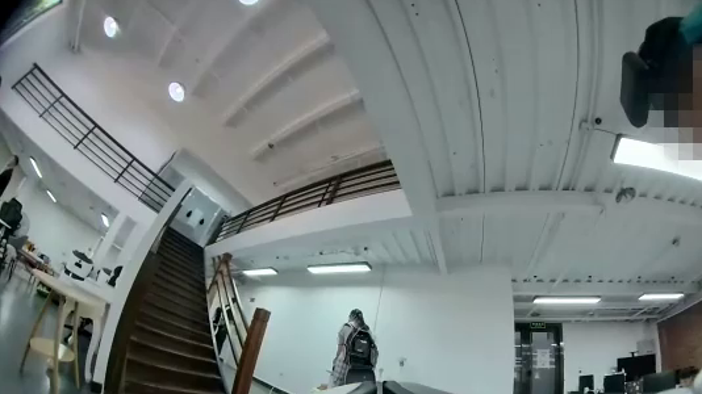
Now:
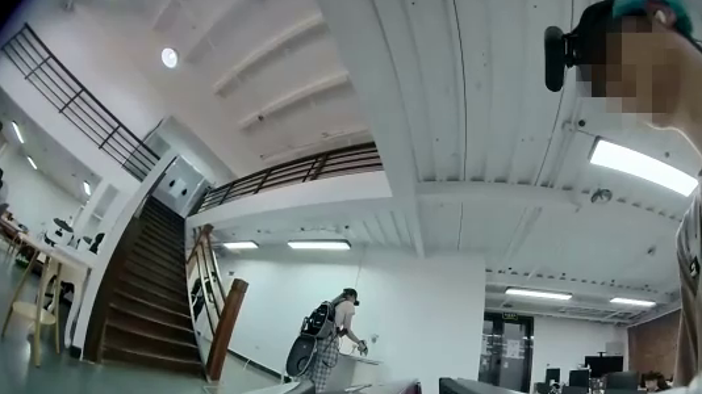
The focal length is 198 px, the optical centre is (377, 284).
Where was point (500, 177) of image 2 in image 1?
[520, 185]
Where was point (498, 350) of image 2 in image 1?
[528, 360]
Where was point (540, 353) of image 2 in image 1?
[572, 360]
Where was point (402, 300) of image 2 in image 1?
[428, 319]
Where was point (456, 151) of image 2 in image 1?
[474, 163]
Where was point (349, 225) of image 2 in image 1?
[368, 246]
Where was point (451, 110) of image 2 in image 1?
[466, 122]
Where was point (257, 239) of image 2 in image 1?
[276, 266]
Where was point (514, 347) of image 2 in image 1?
[544, 356]
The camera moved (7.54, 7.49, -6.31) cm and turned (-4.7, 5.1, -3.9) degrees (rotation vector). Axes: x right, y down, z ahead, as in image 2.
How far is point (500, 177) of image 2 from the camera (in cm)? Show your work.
Same point in image 1: (520, 185)
Lens distortion: too large to triangulate
Depth ≈ 160.7 cm
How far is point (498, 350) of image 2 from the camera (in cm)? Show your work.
Same point in image 1: (528, 360)
Lens distortion: too large to triangulate
Depth ≈ 450.8 cm
